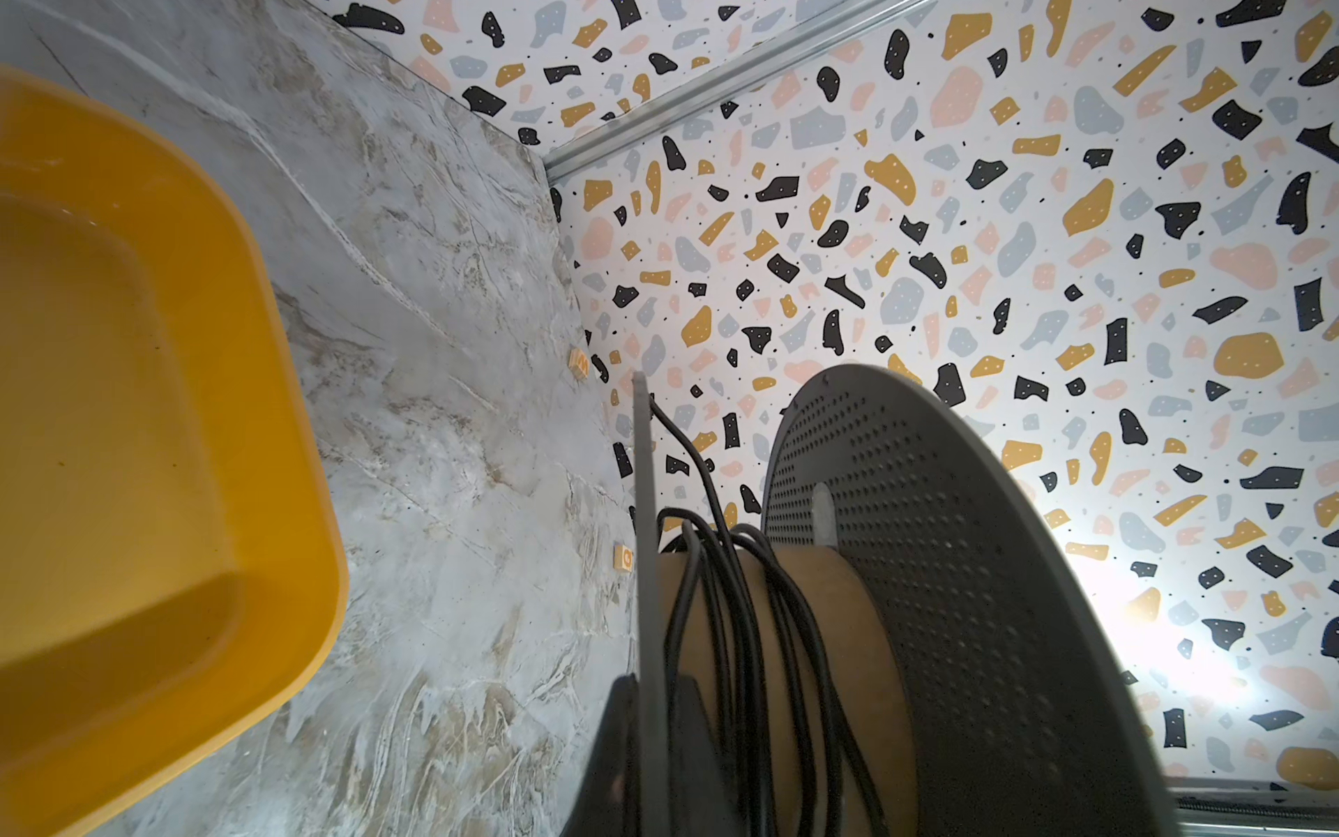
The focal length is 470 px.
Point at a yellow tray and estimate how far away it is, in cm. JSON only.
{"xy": [174, 573], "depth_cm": 22.9}
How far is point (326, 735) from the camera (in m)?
0.280
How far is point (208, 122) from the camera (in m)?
0.283
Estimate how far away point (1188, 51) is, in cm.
52.2
